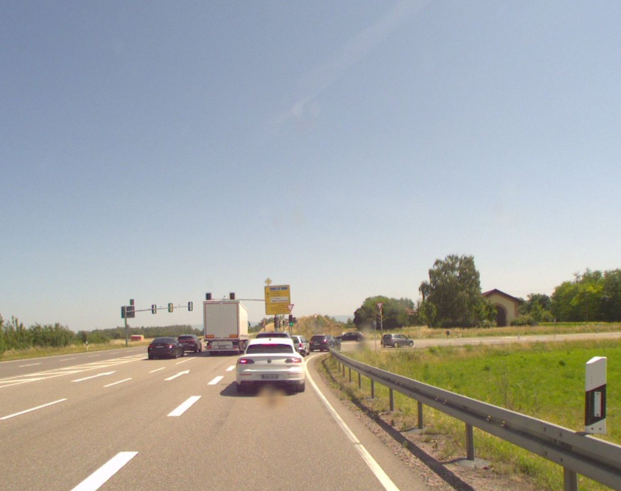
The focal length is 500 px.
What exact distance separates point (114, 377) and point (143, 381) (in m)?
2.57

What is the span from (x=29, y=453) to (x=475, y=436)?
610 centimetres

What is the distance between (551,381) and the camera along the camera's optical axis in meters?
27.7

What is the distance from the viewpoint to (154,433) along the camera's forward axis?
710cm

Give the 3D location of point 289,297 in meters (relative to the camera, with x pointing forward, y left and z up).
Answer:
(52.17, 2.43, -5.37)

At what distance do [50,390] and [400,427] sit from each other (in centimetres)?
1073

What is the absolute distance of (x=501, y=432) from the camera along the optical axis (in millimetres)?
4799

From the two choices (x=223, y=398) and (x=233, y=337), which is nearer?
(x=223, y=398)

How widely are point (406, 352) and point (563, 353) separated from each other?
1590 cm

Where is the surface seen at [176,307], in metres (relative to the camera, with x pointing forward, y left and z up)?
(72.74, 20.53, -8.97)

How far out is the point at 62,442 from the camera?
6615mm

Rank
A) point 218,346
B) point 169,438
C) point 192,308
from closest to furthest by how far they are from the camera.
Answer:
point 169,438 → point 218,346 → point 192,308

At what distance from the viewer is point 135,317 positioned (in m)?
72.1

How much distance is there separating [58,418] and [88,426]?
1134 mm

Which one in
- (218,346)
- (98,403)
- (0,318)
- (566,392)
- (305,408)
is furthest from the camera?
(0,318)

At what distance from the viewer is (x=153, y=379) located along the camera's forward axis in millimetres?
16835

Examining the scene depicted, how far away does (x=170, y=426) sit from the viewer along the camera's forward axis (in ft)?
25.4

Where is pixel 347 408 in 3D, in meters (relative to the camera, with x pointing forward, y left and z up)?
(9.75, -0.72, -3.22)

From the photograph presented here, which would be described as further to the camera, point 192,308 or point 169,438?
point 192,308

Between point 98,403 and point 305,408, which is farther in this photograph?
point 98,403

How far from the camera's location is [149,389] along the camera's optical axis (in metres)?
13.4

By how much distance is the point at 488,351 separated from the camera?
4782cm

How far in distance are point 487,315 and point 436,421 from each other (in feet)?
260
